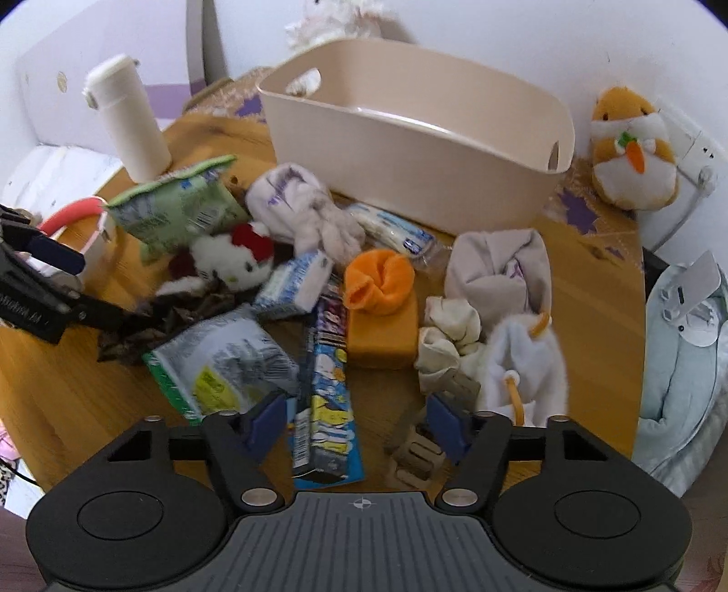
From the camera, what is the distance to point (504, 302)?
23.1 centimetres

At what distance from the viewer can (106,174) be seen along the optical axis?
0.597 metres

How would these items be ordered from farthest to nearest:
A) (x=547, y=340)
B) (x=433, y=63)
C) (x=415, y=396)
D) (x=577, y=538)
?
(x=433, y=63) → (x=415, y=396) → (x=547, y=340) → (x=577, y=538)

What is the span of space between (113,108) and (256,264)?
26.9 cm

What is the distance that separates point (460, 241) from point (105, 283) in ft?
1.164

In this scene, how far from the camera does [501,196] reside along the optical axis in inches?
9.18

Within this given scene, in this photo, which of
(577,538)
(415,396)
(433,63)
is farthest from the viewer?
(433,63)

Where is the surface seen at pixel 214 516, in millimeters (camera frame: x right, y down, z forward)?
(-26, 35, 48)

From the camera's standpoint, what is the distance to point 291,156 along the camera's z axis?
289 millimetres

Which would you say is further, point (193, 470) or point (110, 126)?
point (110, 126)

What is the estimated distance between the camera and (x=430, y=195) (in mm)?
259

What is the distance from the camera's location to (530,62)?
0.323 meters

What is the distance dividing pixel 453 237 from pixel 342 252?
0.388 ft

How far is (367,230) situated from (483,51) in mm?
348

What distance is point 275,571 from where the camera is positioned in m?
0.038

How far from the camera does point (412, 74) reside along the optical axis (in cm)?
32.0

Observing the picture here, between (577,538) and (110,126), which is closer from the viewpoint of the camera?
(577,538)

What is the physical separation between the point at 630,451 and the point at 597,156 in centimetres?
35.4

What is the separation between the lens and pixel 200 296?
0.776 ft

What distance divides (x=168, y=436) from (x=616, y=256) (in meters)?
0.446

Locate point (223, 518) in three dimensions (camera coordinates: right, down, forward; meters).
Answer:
(-0.024, 0.035, 0.048)

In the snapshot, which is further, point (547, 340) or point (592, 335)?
point (592, 335)

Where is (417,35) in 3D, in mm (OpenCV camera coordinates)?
(81, -398, 349)
